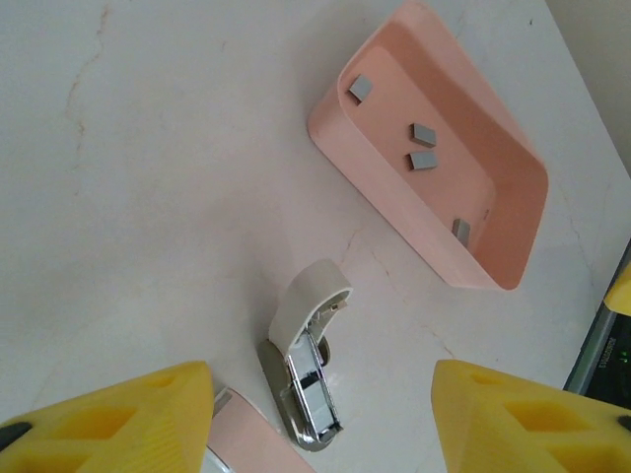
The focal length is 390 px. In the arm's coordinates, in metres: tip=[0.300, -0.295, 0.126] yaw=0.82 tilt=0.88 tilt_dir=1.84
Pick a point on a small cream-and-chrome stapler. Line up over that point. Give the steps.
Small cream-and-chrome stapler: at (308, 368)
Where the gripper would land: (198, 362)
Gap right in the picture ≈ 0.049 m
Gap up in the picture ≈ -0.002 m
Picture right, in the arm's axes = (cos(yaw), sin(yaw)) = (cos(0.82), sin(0.82)) = (0.682, 0.731)
Picture up, in the arm's axes = (-sin(yaw), cos(yaw)) = (-0.731, 0.682)
Move = gap right · picture right + gap up · picture up = 0.049 · (0.682, 0.731) + (-0.002) · (-0.731, 0.682) = (0.035, 0.034) m
Target = tip + move = (0.300, -0.295) + (0.035, 0.034) = (0.335, -0.261) m
Distance to move = √(0.035² + 0.034²) = 0.049 m
Lined up already (within 0.02 m)? 0.049 ≥ 0.02, so no
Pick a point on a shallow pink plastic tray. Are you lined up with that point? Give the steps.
Shallow pink plastic tray: at (394, 211)
Where the gripper would land: (198, 362)
Gap right in the picture ≈ 0.112 m
Gap up in the picture ≈ 0.090 m
Picture right, in the arm's axes = (cos(yaw), sin(yaw)) = (cos(0.82), sin(0.82)) = (0.682, 0.731)
Picture up, in the arm's axes = (-sin(yaw), cos(yaw)) = (-0.731, 0.682)
Move = gap right · picture right + gap up · picture up = 0.112 · (0.682, 0.731) + 0.090 · (-0.731, 0.682) = (0.011, 0.143) m
Target = tip + move = (0.300, -0.295) + (0.011, 0.143) = (0.311, -0.152) m
Distance to move = √(0.011² + 0.143²) = 0.143 m
Lined up (within 0.02 m)? 0.143 ≥ 0.02, so no
